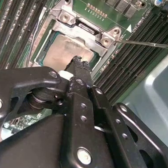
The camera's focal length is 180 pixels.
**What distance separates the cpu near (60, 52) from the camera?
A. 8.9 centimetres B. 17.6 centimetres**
B.

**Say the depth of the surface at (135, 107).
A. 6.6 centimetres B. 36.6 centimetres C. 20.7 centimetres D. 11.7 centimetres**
C.

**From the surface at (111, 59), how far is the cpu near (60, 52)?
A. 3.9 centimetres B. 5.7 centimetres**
B.

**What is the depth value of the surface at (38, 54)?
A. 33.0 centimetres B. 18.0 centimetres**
B.

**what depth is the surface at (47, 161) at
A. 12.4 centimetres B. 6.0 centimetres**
B.

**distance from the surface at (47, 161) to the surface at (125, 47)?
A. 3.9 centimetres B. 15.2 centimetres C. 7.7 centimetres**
B.

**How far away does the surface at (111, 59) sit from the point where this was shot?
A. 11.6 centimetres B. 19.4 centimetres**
B.

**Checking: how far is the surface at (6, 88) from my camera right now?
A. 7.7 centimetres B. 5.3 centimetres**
A.

